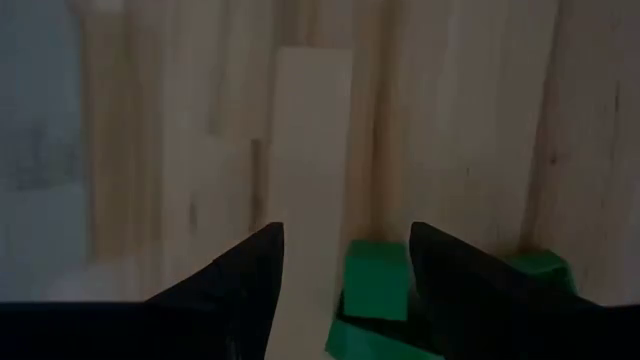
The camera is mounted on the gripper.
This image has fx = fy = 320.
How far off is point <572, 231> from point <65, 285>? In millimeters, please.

About 311 millimeters.

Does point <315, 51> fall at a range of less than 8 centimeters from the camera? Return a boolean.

False

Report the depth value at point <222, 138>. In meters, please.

About 0.186 meters.

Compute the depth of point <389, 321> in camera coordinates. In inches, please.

About 6.1 inches.

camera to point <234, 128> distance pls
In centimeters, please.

About 18.3 centimeters.

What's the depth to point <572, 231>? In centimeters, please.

About 15.8 centimeters.

